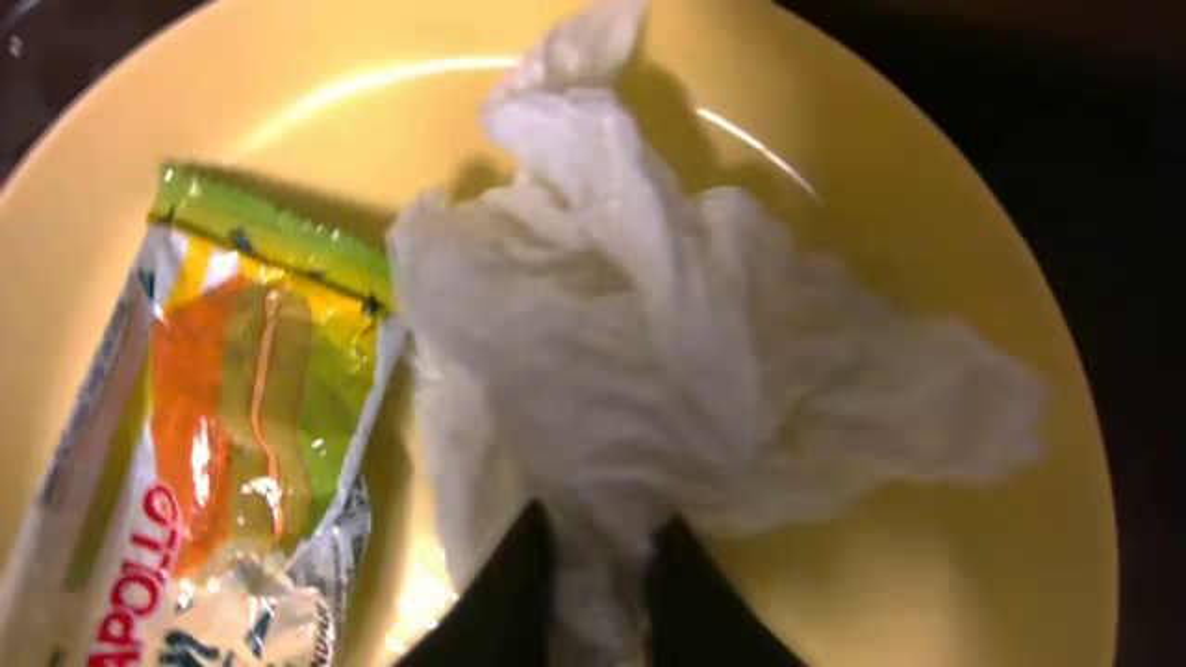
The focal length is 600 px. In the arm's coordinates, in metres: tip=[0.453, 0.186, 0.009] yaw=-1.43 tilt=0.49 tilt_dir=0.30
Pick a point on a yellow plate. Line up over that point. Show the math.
Yellow plate: pixel (315, 91)
Spot straight below the gripper: (586, 551)
Offset right in the picture ≈ -0.045 m
Offset up in the picture ≈ 0.074 m
Picture right, in the arm's axes = (cos(yaw), sin(yaw)) = (cos(-1.43), sin(-1.43)) = (0.140, -0.990)
Picture up, in the arm's axes = (-sin(yaw), cos(yaw)) = (0.990, 0.140)
Move = offset right * picture right + offset up * picture up = -0.045 * (0.140, -0.990) + 0.074 * (0.990, 0.140) = (0.067, 0.055) m
Target = tip + move = (0.453, 0.186) + (0.067, 0.055) = (0.520, 0.241) m
Distance to move = sqrt(0.067^2 + 0.055^2) = 0.087 m
Lined up before moving (within 0.02 m)? 0.087 >= 0.02, so no
